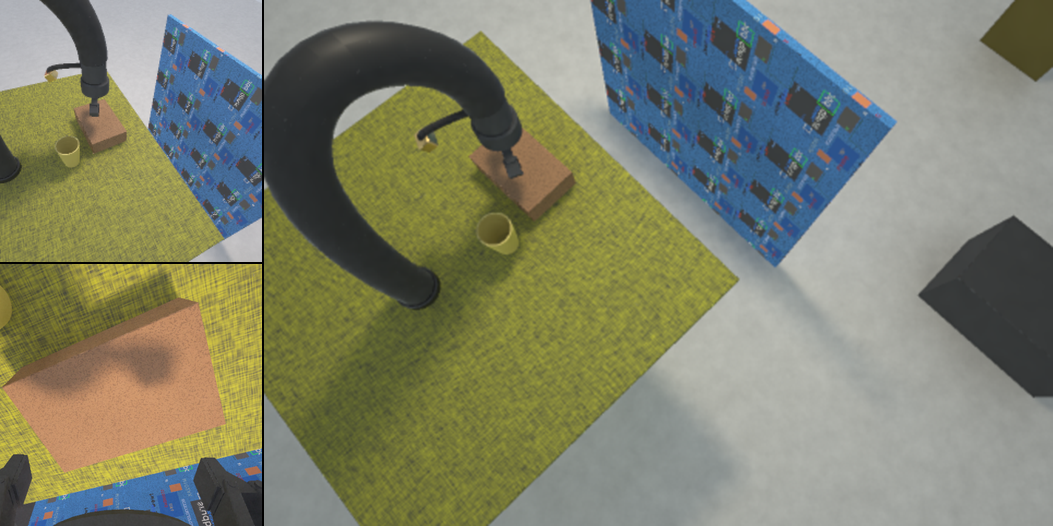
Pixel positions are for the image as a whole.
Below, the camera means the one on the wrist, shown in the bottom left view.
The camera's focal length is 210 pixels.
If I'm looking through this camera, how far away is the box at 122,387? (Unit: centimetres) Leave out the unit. 20.1
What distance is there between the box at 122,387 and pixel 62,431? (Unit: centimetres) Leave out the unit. 8.2
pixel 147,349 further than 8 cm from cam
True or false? True
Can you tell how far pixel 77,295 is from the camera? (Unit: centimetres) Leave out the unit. 20.6
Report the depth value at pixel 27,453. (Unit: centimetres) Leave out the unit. 30.2
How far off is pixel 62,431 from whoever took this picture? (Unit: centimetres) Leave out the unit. 22.0
